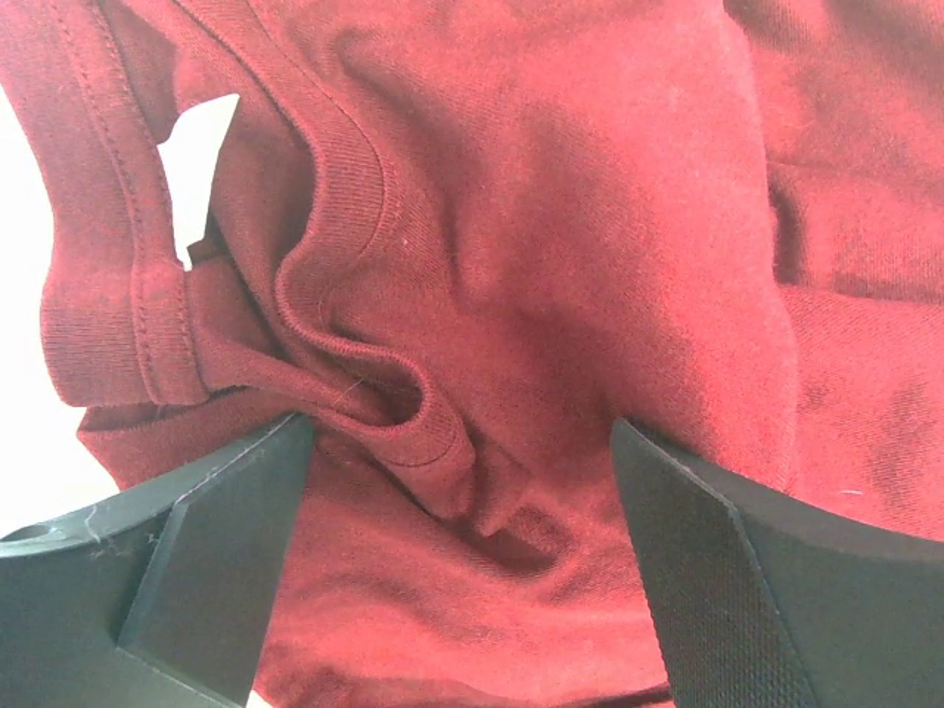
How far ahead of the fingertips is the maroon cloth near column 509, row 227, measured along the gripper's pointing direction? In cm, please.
1.6
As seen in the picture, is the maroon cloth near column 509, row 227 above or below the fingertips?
above
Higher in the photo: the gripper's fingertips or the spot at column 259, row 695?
the gripper's fingertips
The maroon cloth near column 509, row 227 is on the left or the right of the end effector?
right
